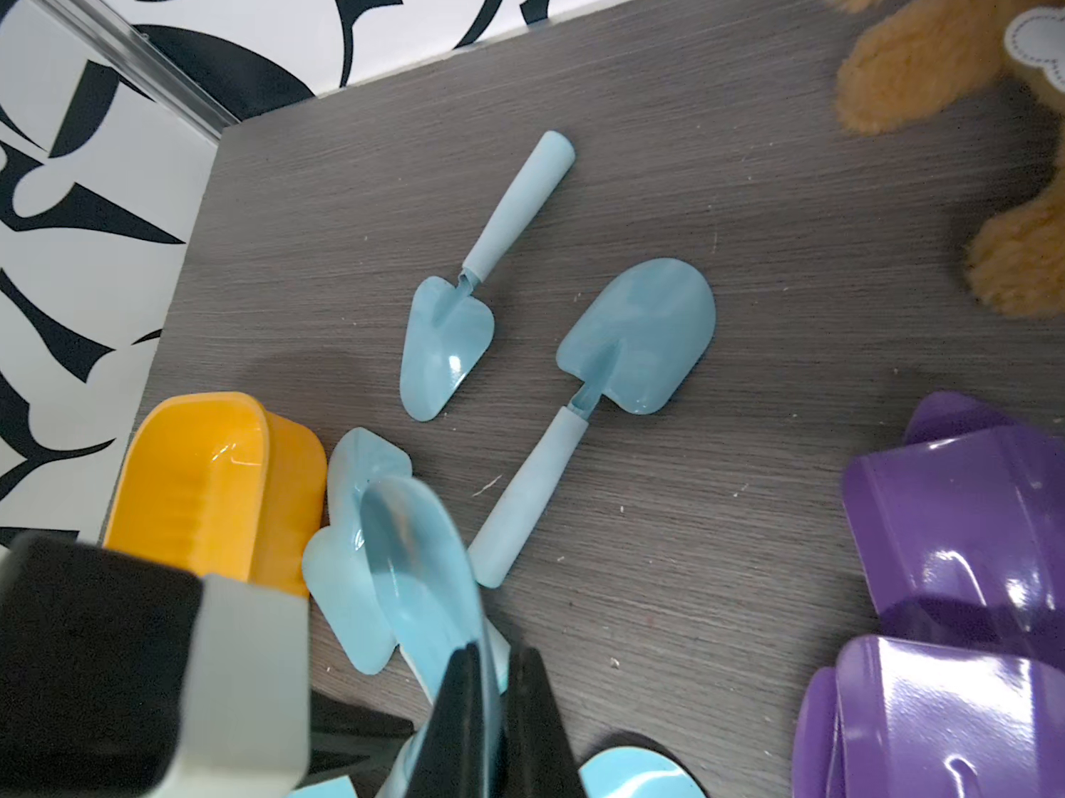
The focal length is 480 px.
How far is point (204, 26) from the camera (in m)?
0.478
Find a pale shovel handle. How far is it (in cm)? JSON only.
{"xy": [541, 174], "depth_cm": 31.0}
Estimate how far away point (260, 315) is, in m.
0.449
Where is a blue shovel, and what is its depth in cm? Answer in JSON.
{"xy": [451, 319], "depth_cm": 30.6}
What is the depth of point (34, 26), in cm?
46.2
